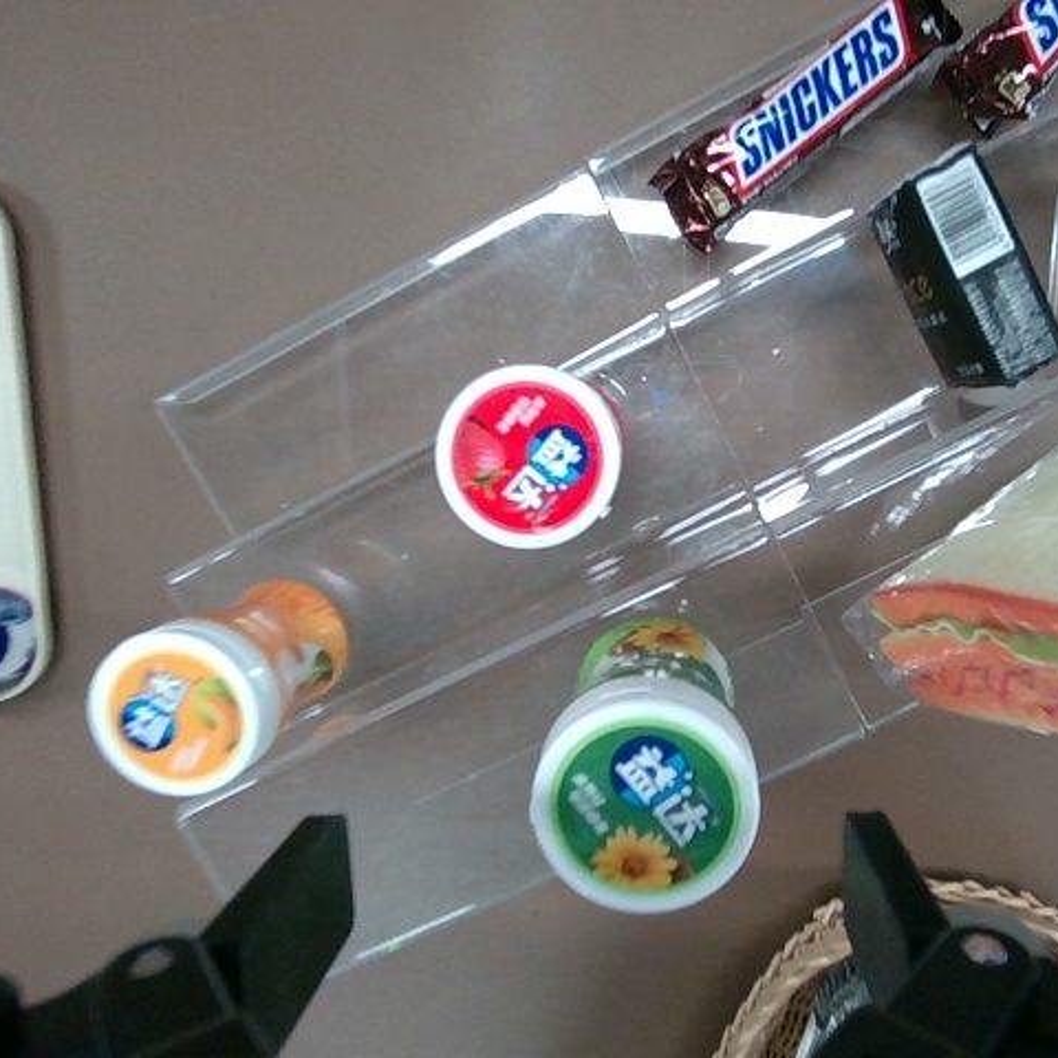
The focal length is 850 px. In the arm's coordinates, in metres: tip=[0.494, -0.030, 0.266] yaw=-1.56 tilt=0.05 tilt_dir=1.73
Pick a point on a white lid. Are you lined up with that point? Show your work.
White lid: pixel (644, 790)
Where the gripper would land: (627, 730)
Gap right in the image ≈ 0.004 m
Gap up in the image ≈ -0.014 m
Image right, in the arm's axes = (cos(yaw), sin(yaw)) = (cos(-1.56), sin(-1.56)) = (0.011, -1.000)
Image up, in the arm's axes = (-sin(yaw), cos(yaw)) = (1.000, 0.011)
Move = gap right × image right + gap up × image up = 0.004 × (0.011, -1.000) + (-0.014) × (1.000, 0.011) = (-0.014, -0.004) m
Target = tip + move = (0.494, -0.030) + (-0.014, -0.004) = (0.480, -0.034) m
Length of the move = √((-0.014)² + (-0.004)²) = 0.015 m
Lined up (within 0.02 m)? 0.015 < 0.02, so yes
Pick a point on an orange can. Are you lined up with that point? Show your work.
Orange can: pixel (192, 702)
Where the gripper would land: (627, 730)
Gap right in the image ≈ -0.143 m
Gap up in the image ≈ -0.013 m, after correcting for the viewing angle (in raw pixels, the point is above the landing spot)
Image right, in the arm's axes = (cos(yaw), sin(yaw)) = (cos(-1.56), sin(-1.56)) = (0.011, -1.000)
Image up, in the arm's axes = (-sin(yaw), cos(yaw)) = (1.000, 0.011)
Move = gap right × image right + gap up × image up = -0.143 × (0.011, -1.000) + (-0.013) × (1.000, 0.011) = (-0.015, 0.143) m
Target = tip + move = (0.494, -0.030) + (-0.015, 0.143) = (0.479, 0.113) m
Length of the move = √((-0.015)² + 0.143²) = 0.144 m
Lined up (within 0.02 m)? 0.144 ≥ 0.02, so no
